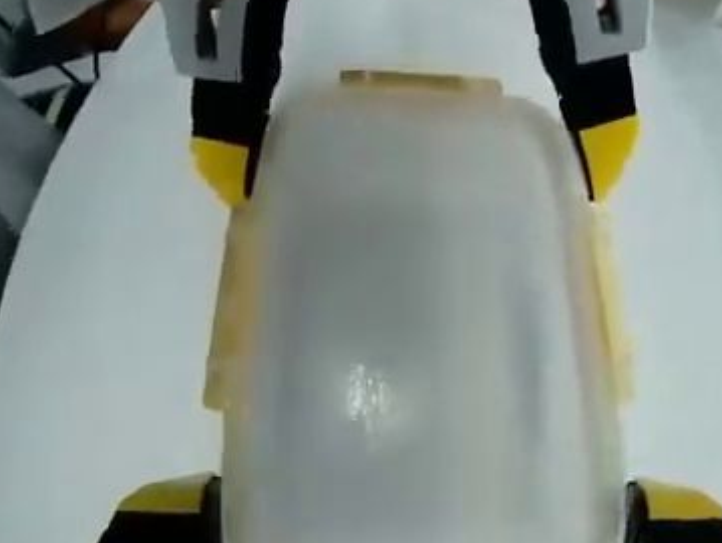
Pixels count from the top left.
Operator: Please compare the point at (330, 409) and the point at (184, 290) and say which is nearer to the camera.
Robot: the point at (330, 409)
Operator: Tell me the distance between the point at (437, 322) and the point at (141, 306). Measure in m. Round it.
Robot: 0.14 m
Operator: What's the camera depth reading for the point at (145, 348)? Measure in m. Round it.
Robot: 0.18 m
Operator: Looking at this photo, what's the depth of the point at (177, 45)? Measure in m. Round it.
Robot: 0.10 m
Operator: Quick one: depth of the point at (141, 306)? Measure in m. Round it.
Robot: 0.19 m
Operator: Which one is farther, camera-wise: the point at (55, 242) or the point at (437, 322)?
Robot: the point at (55, 242)
Operator: how far between the point at (145, 348) and the point at (55, 242)
Measure in m. Round it.
Robot: 0.10 m
Operator: Quick check: how far is the point at (330, 409) from the point at (177, 45)? Measure in m. Round it.
Robot: 0.12 m
